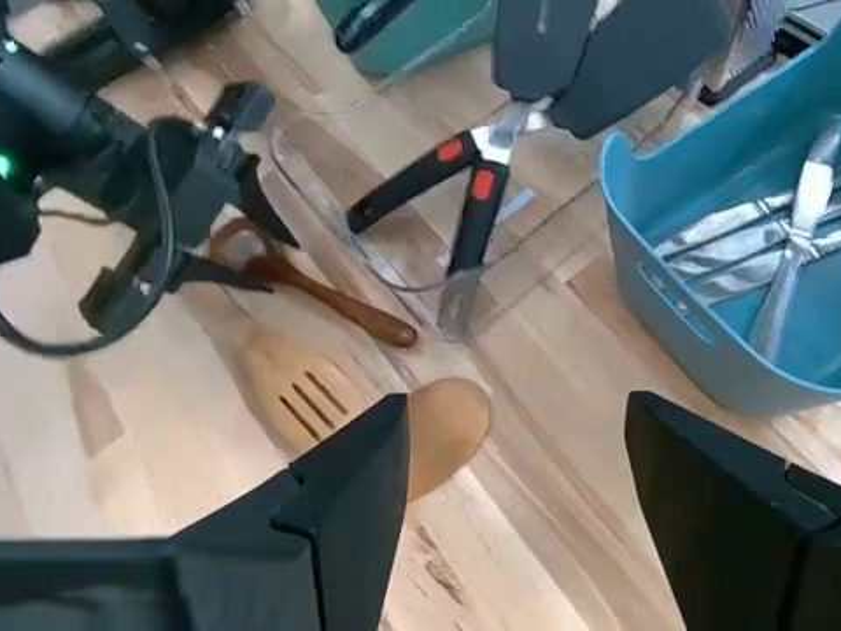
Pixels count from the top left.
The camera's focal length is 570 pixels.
> Because of the dark wooden utensil at (270, 265), which side of the frame is the risky lane, right or left?
Left.
> Is the right half of the image free of the silver metal utensil at (815, 184)?
No.
> From the camera's view, is it false that the silver metal utensil at (815, 184) is to the left of the gripper?
Yes.
